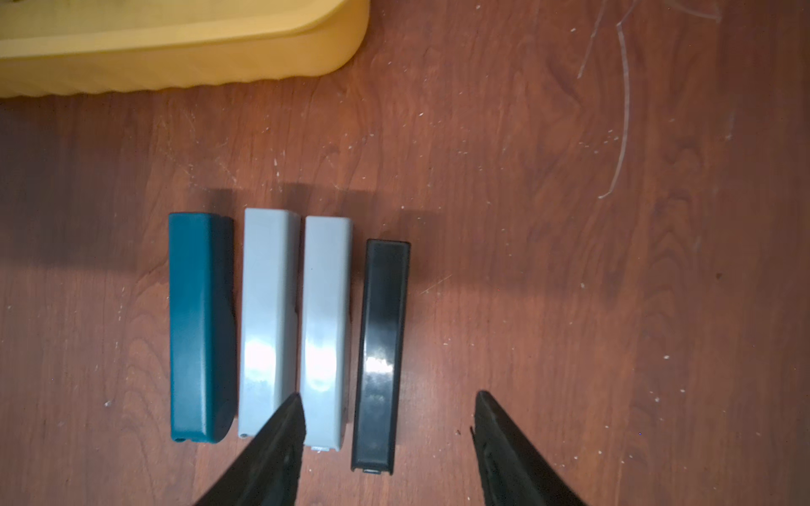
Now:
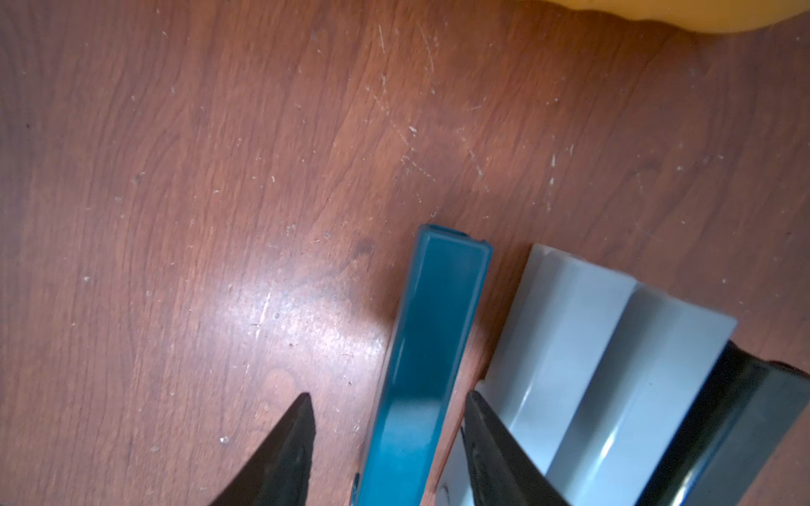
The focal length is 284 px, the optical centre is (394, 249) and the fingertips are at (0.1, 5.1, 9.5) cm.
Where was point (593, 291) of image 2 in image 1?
[258, 221]
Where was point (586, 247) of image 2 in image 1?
[310, 207]
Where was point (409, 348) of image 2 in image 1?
[176, 285]
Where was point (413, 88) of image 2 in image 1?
[186, 143]
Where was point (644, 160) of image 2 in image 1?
[328, 148]
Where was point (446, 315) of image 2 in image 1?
[192, 258]
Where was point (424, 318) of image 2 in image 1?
[181, 263]
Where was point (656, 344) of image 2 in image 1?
[306, 244]
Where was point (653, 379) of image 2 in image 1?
[311, 265]
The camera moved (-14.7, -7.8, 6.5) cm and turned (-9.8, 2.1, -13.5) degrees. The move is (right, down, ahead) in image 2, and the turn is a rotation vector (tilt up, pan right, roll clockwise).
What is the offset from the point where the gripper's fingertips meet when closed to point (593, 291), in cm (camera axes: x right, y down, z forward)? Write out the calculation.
Match in image 1: (258, 221)
Lens distortion: small
Corrected for the turn = (258, 221) rotated by (9.8, -2.1, 13.5) degrees = (256, 135)
Parallax in x = 256 - 593 = -337 px
Pixels from centre = 256 - 394 = -138 px
Depth = (focal length * move right - pixels from centre * move ahead) / parallax = (284 * (-14.7) - (-138) * 6.5) / (-337) = (-4174.8 - (-897)) / (-337) = -3277.8 / (-337) = 9.7 cm
Right of the camera = (x - centre x) * depth / focal length = (593 - 394) * 9.7 / 284 = 6.8 cm
Down from the camera = (y - centre y) * depth / focal length = (291 - 249) * 9.7 / 284 = 1.4 cm
Offset = (right, down, depth) - fingertips = (6.8, 1.4, 9.7) - (0.1, 5.1, 9.5) = (6.7, -3.7, 0.2) cm
Between the fingers? no
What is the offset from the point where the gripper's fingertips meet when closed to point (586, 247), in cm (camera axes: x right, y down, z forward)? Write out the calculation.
Match in image 1: (310, 207)
Lens distortion: small
Corrected for the turn = (310, 207) rotated by (9.8, -2.1, 13.5) degrees = (313, 134)
Parallax in x = 313 - 586 = -273 px
Pixels from centre = 313 - 394 = -81 px
Depth = (focal length * move right - pixels from centre * move ahead) / parallax = (284 * (-14.7) - (-81) * 6.5) / (-273) = (-4174.8 - (-526.5)) / (-273) = -3648.3 / (-273) = 13.4 cm
Right of the camera = (x - centre x) * depth / focal length = (586 - 394) * 13.4 / 284 = 9.1 cm
Down from the camera = (y - centre y) * depth / focal length = (247 - 249) * 13.4 / 284 = -0.1 cm
Offset = (right, down, depth) - fingertips = (9.1, -0.1, 13.4) - (0.1, 5.1, 9.5) = (9.0, -5.2, 3.9) cm
Between the fingers? no
